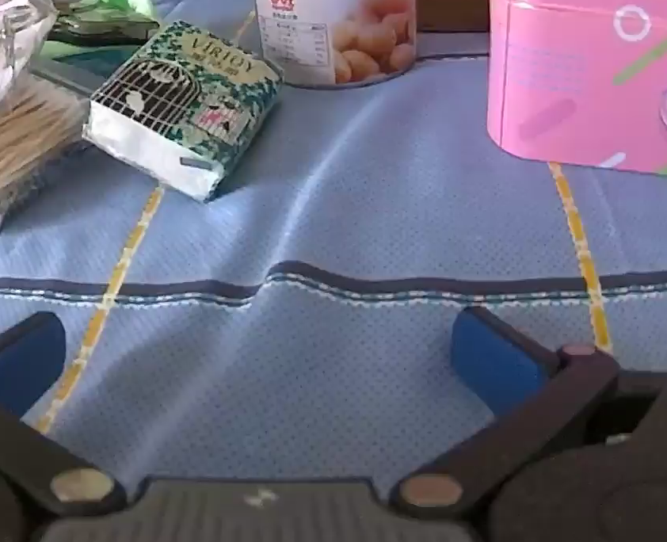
Find the distance between pixel (549, 93) and the camera. [centimeters] Leave out the unit. 18.7
How far is pixel (591, 275) to pixel (549, 93), in centimeters? Leave out the unit. 6.5
Estimate, in the real 3D scene, the distance from pixel (592, 77) to pixel (341, 112). [centimeters] Leave out the unit. 10.8
Q: distance between pixel (169, 67) and pixel (507, 371), in centimeters? Leave out the unit. 17.0
Does pixel (591, 275) fall at a range of less than 10 cm from the camera? Write 1 for yes and 0 for no. 0
i need the depth for pixel (507, 371)
[centimeters] Leave out the unit. 10.9
